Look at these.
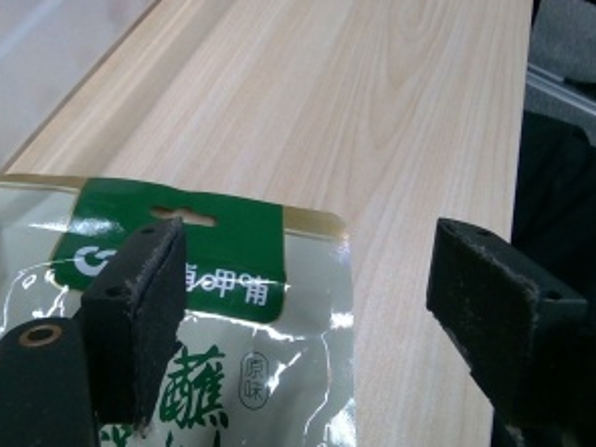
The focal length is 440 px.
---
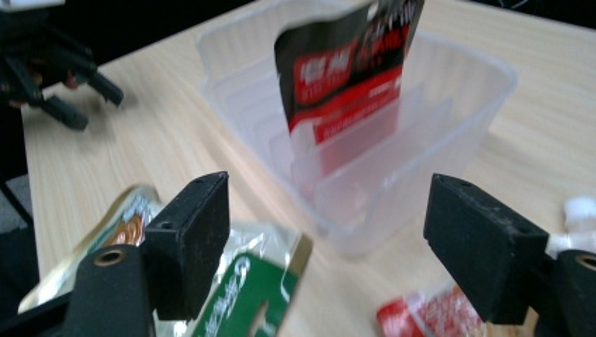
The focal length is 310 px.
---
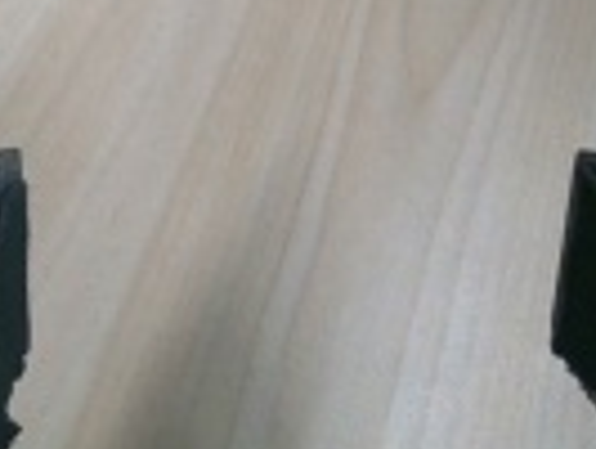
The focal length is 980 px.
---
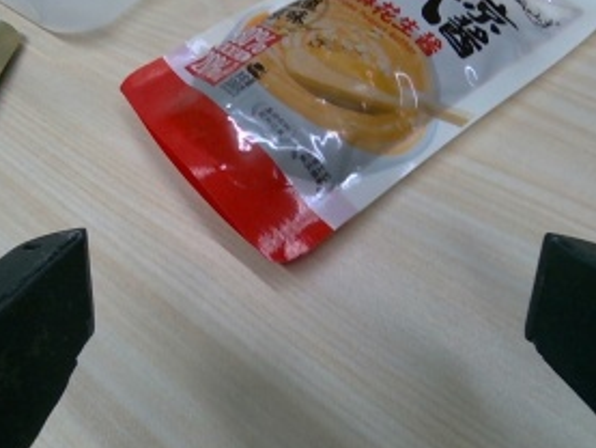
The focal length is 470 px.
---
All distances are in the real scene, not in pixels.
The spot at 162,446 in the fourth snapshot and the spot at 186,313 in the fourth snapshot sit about 3.4 centimeters from each other.
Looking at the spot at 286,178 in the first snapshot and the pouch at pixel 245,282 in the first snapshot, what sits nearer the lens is the pouch at pixel 245,282 in the first snapshot.
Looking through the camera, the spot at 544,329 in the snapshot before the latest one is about 17.5 centimeters away.
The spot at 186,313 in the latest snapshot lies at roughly 13.0 centimeters from the camera.
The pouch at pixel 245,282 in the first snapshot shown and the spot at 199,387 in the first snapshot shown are 3.7 centimeters apart.
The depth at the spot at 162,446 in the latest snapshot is 11.4 centimeters.
